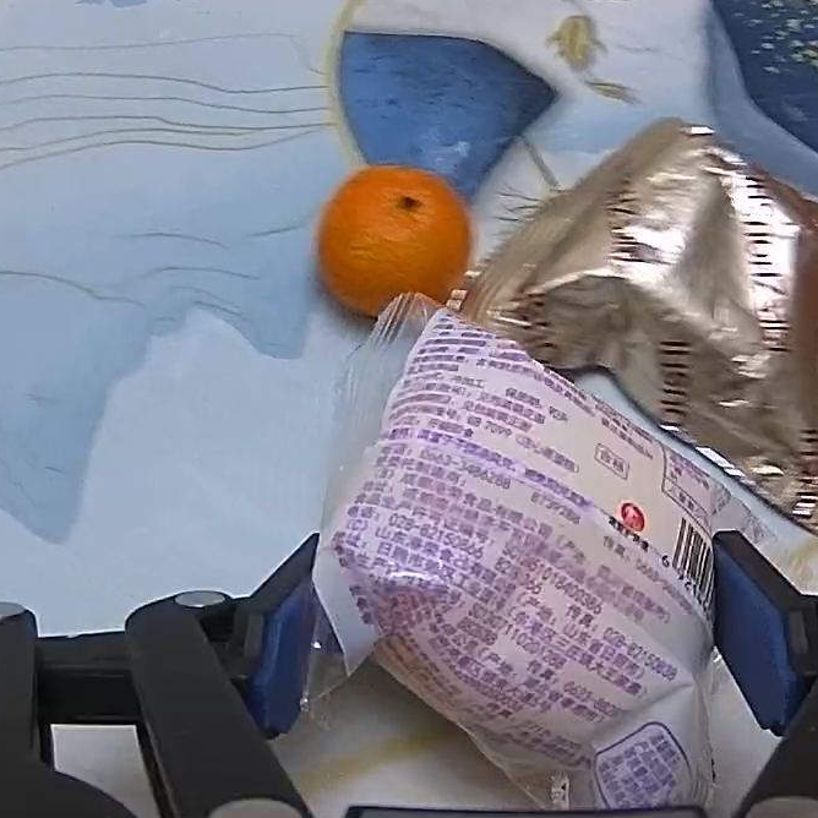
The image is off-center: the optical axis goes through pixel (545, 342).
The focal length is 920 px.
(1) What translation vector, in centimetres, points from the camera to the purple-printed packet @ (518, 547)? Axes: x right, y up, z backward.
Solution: (-0.1, -2.9, -12.1)
